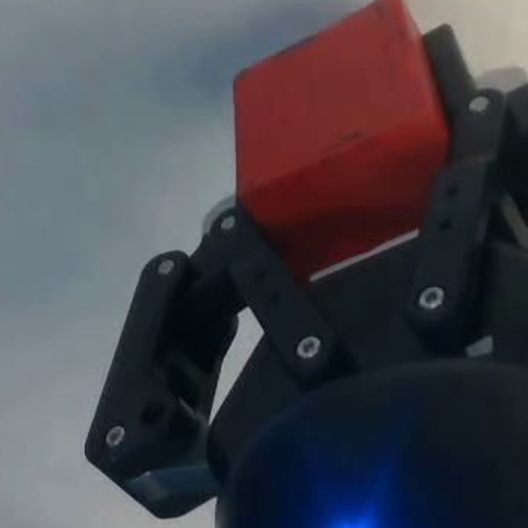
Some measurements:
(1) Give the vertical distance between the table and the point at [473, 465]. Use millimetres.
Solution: 197
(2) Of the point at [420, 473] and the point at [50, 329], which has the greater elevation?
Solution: point at [420, 473]
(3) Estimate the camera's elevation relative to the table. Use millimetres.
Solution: 254
